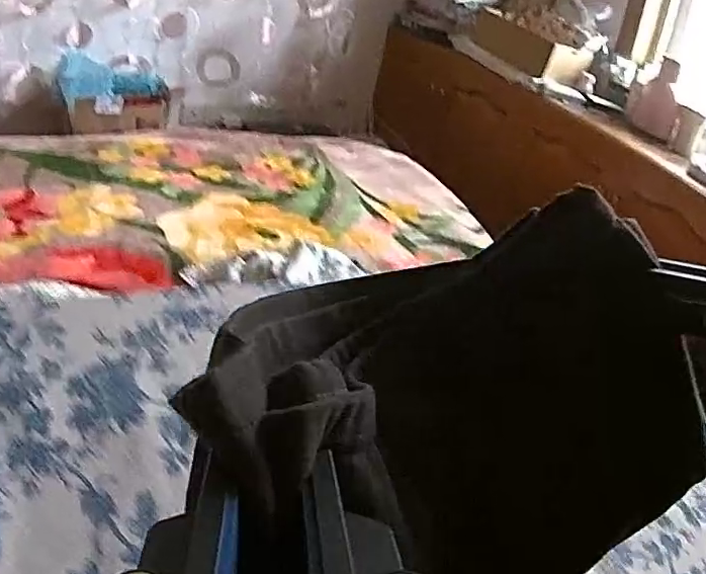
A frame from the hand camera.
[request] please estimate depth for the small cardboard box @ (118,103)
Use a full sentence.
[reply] From the viewpoint of this photo, the small cardboard box @ (118,103) is 1.64 m away.
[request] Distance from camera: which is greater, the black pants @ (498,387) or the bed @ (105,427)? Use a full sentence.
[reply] Of the black pants @ (498,387) and the bed @ (105,427), the one with the larger depth is the bed.
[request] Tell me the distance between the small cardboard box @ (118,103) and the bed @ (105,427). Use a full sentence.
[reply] The direct distance between the small cardboard box @ (118,103) and the bed @ (105,427) works out to 1.55 m.
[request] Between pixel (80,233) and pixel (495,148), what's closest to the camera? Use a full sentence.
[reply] Comparing pixel (80,233) and pixel (495,148), the smaller distance from the camera belongs to pixel (80,233).
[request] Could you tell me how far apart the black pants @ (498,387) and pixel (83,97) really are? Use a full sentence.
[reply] The distance from the black pants @ (498,387) to pixel (83,97) is 1.75 m.
